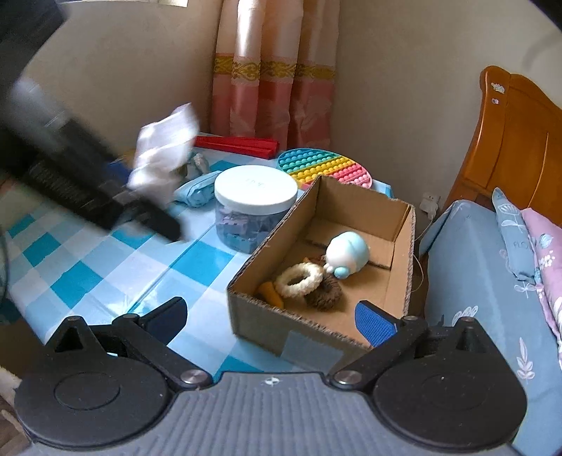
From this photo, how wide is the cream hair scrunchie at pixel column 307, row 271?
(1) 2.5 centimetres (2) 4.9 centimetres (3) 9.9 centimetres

2

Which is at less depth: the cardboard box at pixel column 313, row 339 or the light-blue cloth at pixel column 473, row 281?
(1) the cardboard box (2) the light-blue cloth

1

